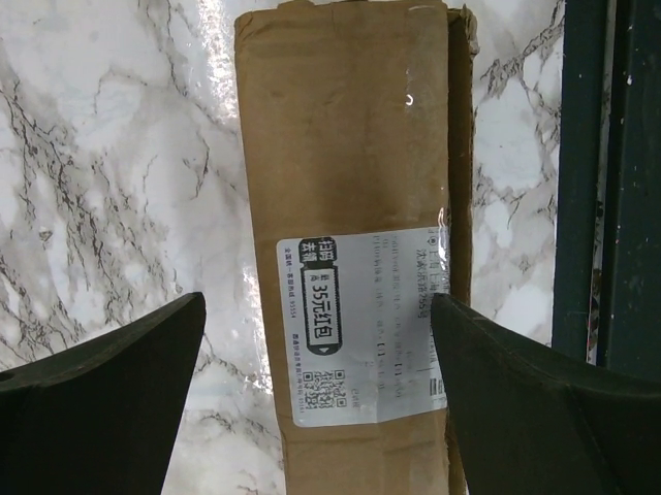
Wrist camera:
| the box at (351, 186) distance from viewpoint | 14.0 centimetres |
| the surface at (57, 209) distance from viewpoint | 20.1 centimetres |
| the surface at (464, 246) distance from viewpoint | 15.1 centimetres |
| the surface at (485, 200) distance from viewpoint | 22.3 centimetres |
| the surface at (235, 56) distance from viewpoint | 13.0 centimetres |
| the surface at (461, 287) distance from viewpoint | 15.5 centimetres |
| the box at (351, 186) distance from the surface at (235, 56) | 5.6 centimetres |
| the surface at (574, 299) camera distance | 24.7 centimetres |
